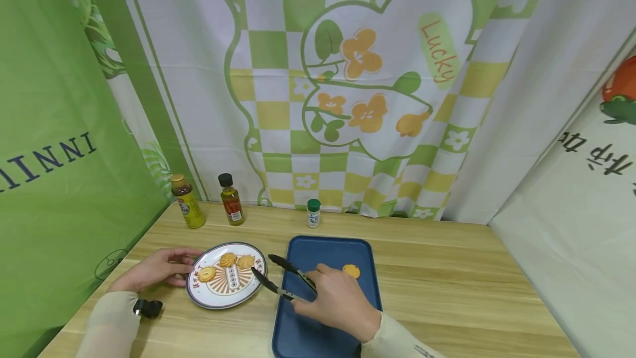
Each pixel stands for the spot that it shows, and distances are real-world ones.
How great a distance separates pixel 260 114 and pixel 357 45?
0.250 meters

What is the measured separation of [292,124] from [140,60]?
0.346 m

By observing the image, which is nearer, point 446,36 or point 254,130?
point 446,36

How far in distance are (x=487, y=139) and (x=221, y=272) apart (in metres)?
0.723

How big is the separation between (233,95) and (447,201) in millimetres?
648

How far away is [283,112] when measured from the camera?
1.756 feet

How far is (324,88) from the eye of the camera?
1.627 feet

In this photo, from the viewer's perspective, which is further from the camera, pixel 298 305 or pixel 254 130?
pixel 254 130

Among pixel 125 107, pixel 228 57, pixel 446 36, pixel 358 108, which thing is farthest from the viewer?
pixel 125 107

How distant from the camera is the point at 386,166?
607mm

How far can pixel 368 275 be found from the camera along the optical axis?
1.903ft

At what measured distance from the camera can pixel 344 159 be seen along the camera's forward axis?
0.623 m

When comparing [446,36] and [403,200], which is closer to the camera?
[446,36]

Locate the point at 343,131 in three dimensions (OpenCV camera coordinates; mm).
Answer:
(69, -121, 558)

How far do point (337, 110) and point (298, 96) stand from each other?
90mm

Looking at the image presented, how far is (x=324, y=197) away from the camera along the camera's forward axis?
71.7cm

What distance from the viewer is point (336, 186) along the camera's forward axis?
0.687 meters

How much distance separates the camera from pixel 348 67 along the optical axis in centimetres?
45.6

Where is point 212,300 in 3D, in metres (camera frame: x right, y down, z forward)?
(-0.221, 0.293, 0.521)

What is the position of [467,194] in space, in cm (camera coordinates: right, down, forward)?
(43.3, 4.9, 67.8)

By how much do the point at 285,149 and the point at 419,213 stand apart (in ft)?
1.511

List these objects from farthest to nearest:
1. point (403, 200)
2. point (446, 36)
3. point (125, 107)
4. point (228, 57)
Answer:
1. point (403, 200)
2. point (125, 107)
3. point (228, 57)
4. point (446, 36)

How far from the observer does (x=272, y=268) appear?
590 millimetres
